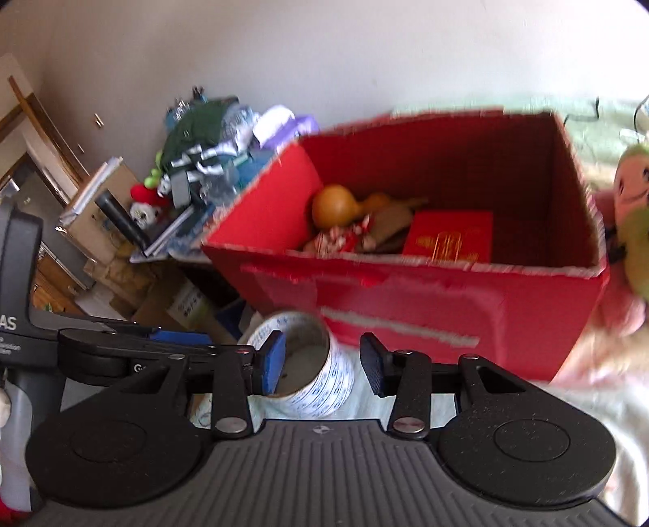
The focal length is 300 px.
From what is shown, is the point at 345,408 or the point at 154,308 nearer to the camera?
the point at 345,408

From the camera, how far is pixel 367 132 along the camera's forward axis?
0.30 meters

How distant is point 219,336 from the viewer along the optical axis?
143.4 cm

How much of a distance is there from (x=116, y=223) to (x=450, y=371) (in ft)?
3.18

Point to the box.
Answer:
(527, 324)

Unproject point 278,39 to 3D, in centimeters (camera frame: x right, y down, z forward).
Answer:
(-11.2, -56.8, 60.5)

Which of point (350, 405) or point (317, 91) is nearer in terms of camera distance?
point (350, 405)

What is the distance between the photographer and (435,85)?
0.56 m

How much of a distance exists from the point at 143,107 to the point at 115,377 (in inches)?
50.83

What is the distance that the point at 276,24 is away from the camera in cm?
57.1

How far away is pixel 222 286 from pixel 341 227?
772 mm

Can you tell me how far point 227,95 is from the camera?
80.5cm

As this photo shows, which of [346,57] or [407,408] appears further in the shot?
[346,57]

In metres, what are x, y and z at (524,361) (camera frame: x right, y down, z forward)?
(0.139, 0.067, 0.167)

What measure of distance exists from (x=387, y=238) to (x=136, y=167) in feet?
5.18

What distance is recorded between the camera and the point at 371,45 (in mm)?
542

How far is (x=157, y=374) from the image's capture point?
7.5 cm

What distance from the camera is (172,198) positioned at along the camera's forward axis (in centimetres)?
71.2
